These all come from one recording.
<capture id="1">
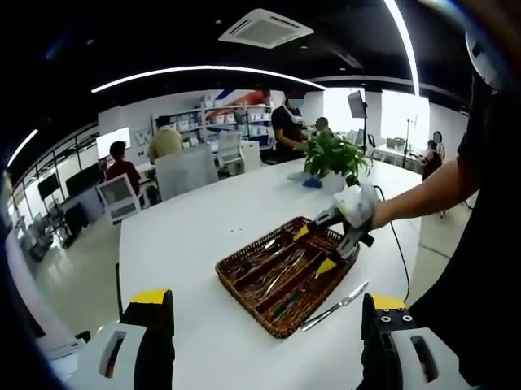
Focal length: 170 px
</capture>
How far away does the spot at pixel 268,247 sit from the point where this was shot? 1.8 feet
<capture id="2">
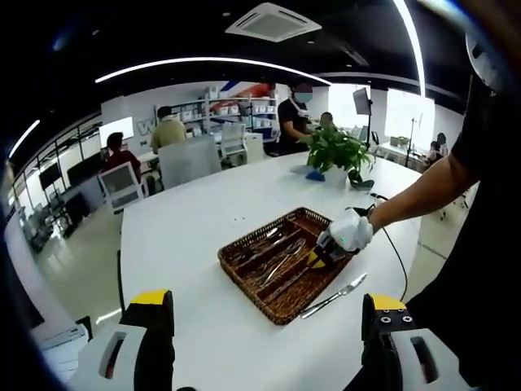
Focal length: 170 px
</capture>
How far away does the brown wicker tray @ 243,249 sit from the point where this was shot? 1.6 feet
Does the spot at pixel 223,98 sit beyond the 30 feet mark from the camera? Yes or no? no
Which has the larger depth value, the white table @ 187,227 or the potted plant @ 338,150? the potted plant
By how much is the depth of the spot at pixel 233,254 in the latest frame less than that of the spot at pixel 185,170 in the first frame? 2.0 feet
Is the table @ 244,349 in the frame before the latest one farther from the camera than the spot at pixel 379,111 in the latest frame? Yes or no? no
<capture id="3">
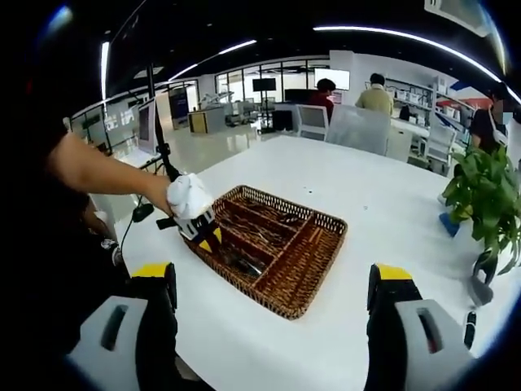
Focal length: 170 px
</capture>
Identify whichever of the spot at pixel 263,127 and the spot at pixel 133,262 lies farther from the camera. the spot at pixel 263,127
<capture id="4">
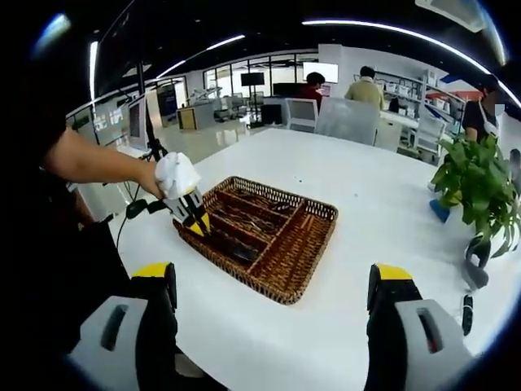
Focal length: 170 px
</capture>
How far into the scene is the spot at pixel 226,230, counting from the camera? 1.3 feet
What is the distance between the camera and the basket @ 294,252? 1.2 feet
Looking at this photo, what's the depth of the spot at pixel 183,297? 0.9 feet
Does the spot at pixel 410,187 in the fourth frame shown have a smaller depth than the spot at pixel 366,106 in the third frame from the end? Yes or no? yes
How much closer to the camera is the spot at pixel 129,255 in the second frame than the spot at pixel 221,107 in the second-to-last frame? 14.4 feet
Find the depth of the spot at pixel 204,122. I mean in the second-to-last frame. 15.2 feet
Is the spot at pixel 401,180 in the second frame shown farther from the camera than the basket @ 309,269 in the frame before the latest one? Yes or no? yes
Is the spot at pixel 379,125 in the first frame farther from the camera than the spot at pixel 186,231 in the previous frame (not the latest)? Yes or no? yes
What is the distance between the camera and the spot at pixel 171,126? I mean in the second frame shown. 5.5 feet
